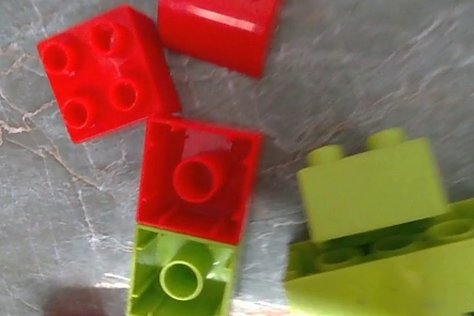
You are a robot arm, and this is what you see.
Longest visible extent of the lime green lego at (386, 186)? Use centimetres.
My estimate is 3.2 centimetres.
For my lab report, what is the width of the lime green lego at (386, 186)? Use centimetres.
It measures about 1.9 centimetres.
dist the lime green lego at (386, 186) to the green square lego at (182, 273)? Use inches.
It comes to 2.7 inches.
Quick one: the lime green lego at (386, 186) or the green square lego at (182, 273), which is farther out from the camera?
It's the green square lego.
